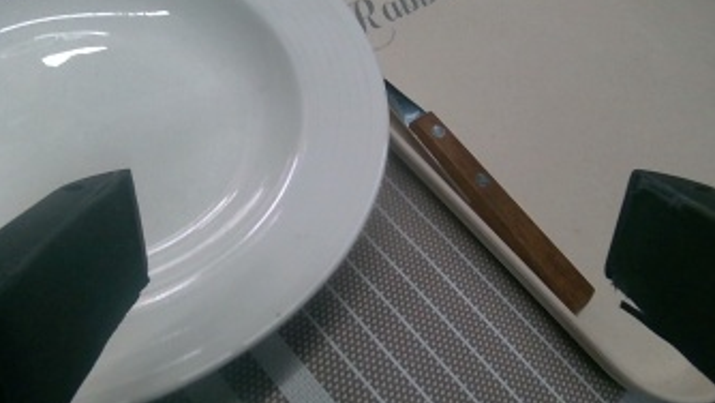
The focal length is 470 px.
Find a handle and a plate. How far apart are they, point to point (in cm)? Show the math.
Handle: pixel (504, 215), depth ≈ 18.1 cm
Plate: pixel (140, 133), depth ≈ 17.5 cm
Difference across the image ≈ 14.3 cm
Depth difference = 18.1 - 17.5 = 0.6 cm
Total distance = sqrt(difference across the image^2 + depth difference^2) = sqrt(14.3^2 + 0.6^2) = 14.3 cm
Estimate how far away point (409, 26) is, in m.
0.238
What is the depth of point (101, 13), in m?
0.192
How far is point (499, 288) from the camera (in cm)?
18.1
